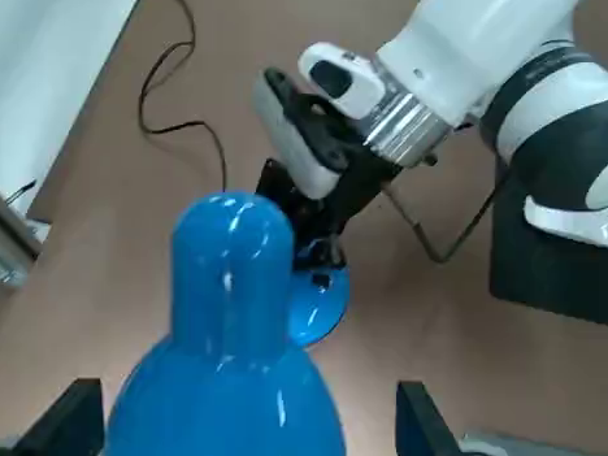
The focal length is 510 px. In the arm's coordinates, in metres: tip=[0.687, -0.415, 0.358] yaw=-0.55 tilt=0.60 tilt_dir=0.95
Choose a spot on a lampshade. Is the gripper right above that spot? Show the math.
Lampshade: pixel (225, 387)
Where the gripper would land: (252, 388)
Gap right in the image: about -0.008 m
Gap up in the image: about -0.002 m
Image right, in the arm's axes = (cos(yaw), sin(yaw)) = (cos(-0.55), sin(-0.55)) = (0.853, -0.523)
Image up, in the arm's axes = (-sin(yaw), cos(yaw)) = (0.523, 0.853)
Move = gap right * image right + gap up * image up = -0.008 * (0.853, -0.523) + (-0.002) * (0.523, 0.853) = (-0.008, 0.002) m
New position = tip + move = (0.687, -0.415) + (-0.008, 0.002) = (0.679, -0.413) m
Distance to move = sqrt((-0.008)^2 + 0.002^2) = 0.008 m
Lined up (within 0.02 m)? 0.008 < 0.02, so yes
